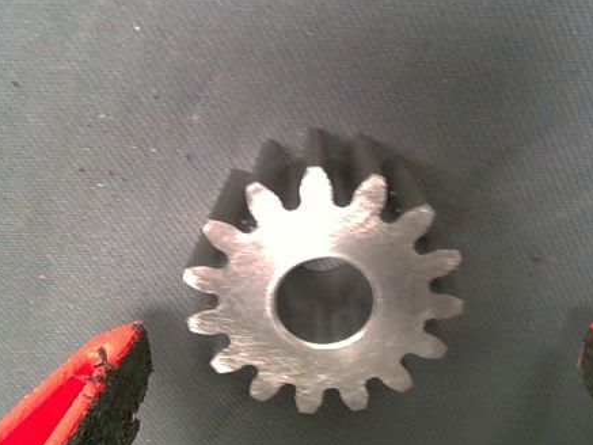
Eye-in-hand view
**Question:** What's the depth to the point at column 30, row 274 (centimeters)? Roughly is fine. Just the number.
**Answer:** 11

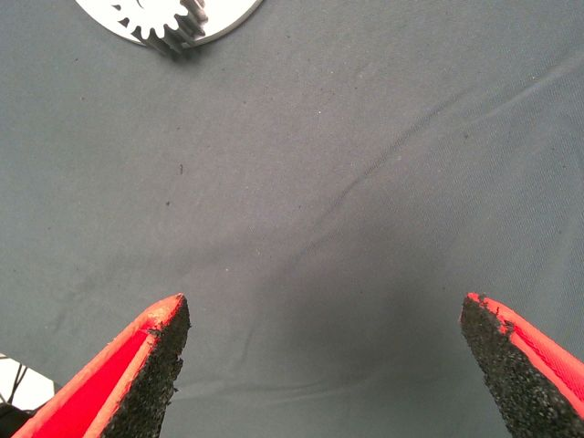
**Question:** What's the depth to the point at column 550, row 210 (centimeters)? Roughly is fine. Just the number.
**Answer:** 20

